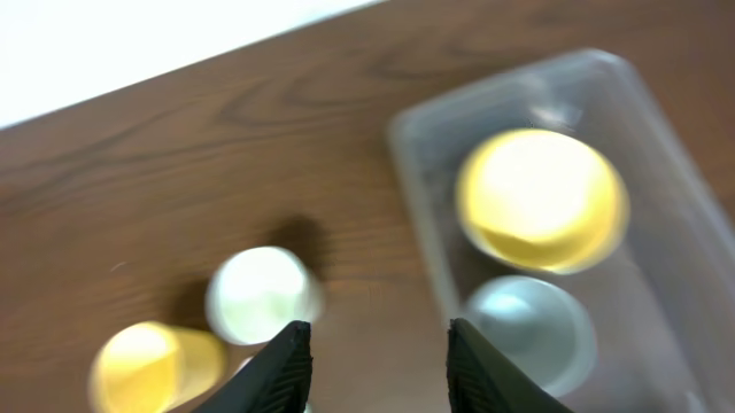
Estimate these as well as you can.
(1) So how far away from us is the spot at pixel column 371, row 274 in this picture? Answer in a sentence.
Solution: It's about 370 mm away.
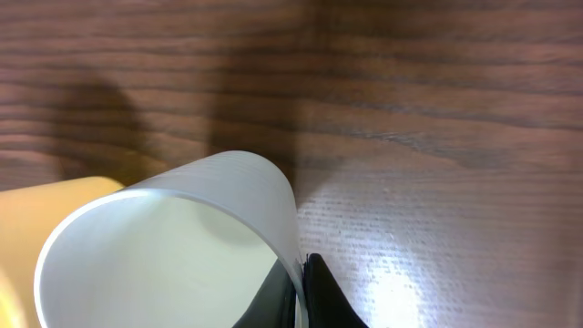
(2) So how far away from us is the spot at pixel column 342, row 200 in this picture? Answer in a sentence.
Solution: It's about 159 mm away.
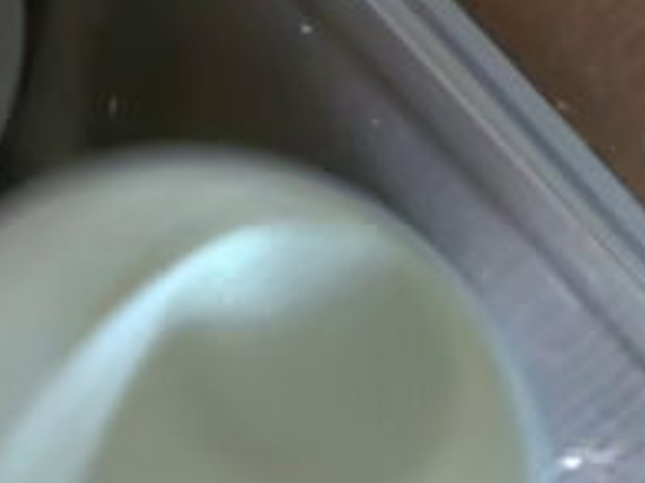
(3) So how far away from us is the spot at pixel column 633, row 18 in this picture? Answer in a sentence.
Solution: It's about 189 mm away.
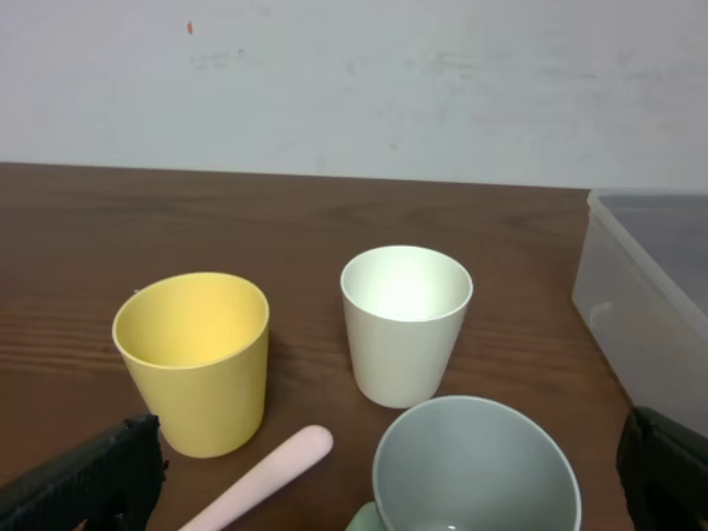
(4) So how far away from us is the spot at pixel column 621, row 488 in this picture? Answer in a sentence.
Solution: It's about 259 mm away.
